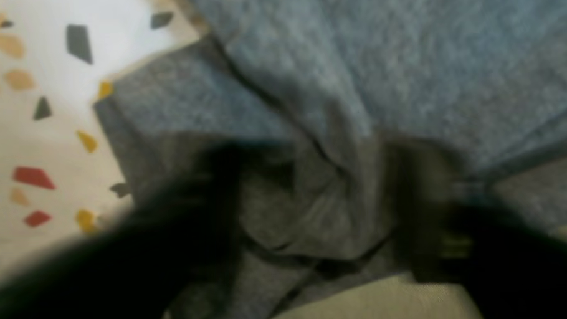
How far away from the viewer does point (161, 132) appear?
0.11 meters

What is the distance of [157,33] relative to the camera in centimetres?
11.8

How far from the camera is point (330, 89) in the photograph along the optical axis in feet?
0.33

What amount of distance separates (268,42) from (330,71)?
20 mm

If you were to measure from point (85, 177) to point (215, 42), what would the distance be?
8.1cm

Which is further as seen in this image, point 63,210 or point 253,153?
point 63,210

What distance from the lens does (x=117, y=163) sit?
13.9 centimetres

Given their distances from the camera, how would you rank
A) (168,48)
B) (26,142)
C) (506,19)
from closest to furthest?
(506,19)
(168,48)
(26,142)

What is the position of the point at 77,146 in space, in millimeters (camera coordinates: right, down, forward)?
(-77, -4, 139)

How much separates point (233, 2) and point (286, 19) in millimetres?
15

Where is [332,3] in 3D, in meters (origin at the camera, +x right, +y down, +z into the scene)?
(0.014, -0.044, 0.098)

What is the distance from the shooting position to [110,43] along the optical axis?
0.12 metres

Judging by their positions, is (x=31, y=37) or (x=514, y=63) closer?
(x=514, y=63)

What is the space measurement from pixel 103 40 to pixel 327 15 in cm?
7.7

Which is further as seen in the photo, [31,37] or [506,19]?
[31,37]

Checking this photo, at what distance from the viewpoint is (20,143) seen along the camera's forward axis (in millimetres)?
141

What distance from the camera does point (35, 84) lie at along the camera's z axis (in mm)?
132

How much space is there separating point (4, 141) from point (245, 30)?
10.7cm

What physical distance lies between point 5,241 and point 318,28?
0.16 meters

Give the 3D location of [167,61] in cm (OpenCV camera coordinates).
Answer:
(-3.5, -3.0, 11.2)

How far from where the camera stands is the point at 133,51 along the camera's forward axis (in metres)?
0.12

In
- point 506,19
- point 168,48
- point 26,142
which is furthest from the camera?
point 26,142

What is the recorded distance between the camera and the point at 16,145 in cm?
14.2
